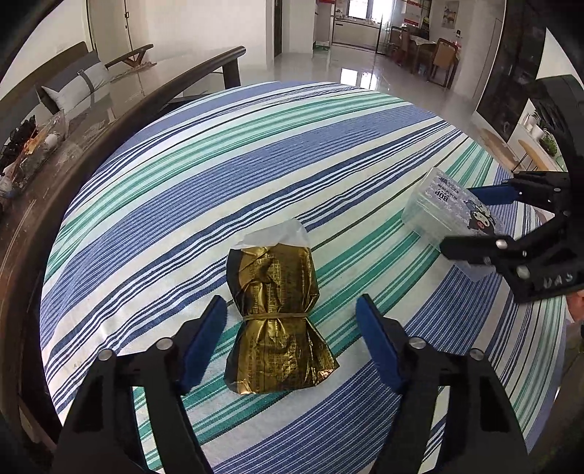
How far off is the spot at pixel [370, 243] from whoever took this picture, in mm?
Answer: The depth is 152 millimeters.
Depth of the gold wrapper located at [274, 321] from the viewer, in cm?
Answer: 10 centimeters from the camera.
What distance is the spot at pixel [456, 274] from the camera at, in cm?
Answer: Somewhere near 14 centimeters.
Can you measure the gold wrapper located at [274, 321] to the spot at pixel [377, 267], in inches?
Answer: Roughly 3 inches in a straight line.
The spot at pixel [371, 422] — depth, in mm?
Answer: Approximately 89 millimeters.
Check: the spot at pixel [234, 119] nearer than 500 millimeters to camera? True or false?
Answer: true
